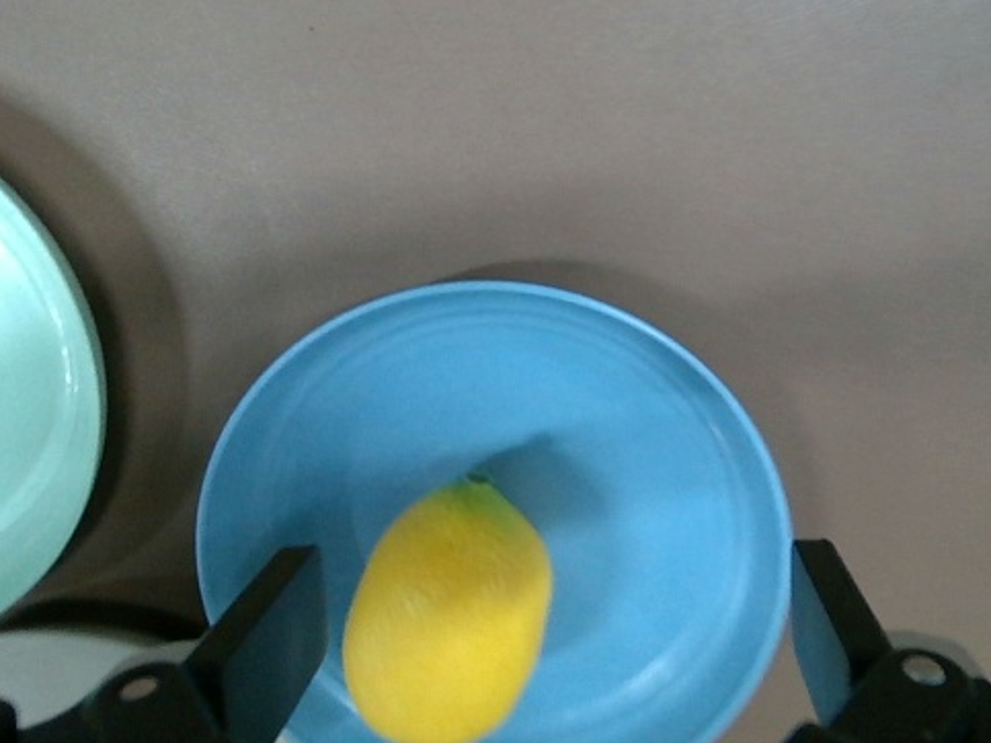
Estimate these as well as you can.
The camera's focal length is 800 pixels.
Query: Compared with the jaws, is the lemon on the left or the right?
Result: left
Query: Is the blue plate at (641, 471) still farther away than 200 millimetres along the line the tool tip is pointing? Write 1 for yes and 0 for no.
Result: 0
Query: Does the hand's line of travel pass the blue plate at (641, 471) at a distance of 10 millimetres or less? Write 1 for yes and 0 for no.
Result: 0
